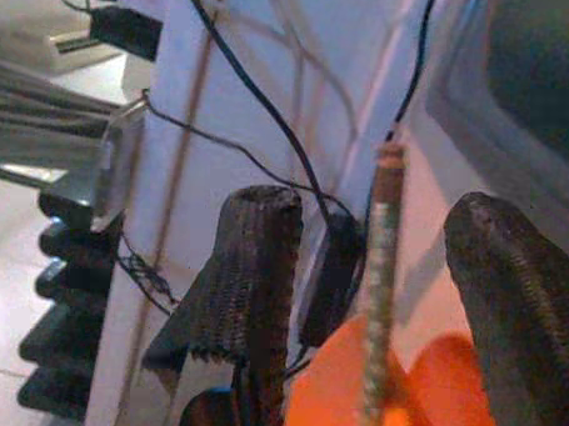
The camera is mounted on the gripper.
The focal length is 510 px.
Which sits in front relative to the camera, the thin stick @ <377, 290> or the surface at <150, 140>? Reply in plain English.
When the thin stick @ <377, 290> and the surface at <150, 140> are compared by distance to the camera, the closer is the thin stick @ <377, 290>.

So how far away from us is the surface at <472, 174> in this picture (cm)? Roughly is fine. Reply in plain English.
The surface at <472, 174> appears at a camera distance of 29 cm.

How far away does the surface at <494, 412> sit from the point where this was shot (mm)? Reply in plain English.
The surface at <494, 412> appears at a camera distance of 76 mm.

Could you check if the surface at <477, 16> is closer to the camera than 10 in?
No

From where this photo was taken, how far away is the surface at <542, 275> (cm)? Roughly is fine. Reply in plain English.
From where the picture was taken, the surface at <542, 275> is about 7 cm away.

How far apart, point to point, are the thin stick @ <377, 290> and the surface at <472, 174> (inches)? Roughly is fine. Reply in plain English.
The thin stick @ <377, 290> and the surface at <472, 174> are 8 in apart.

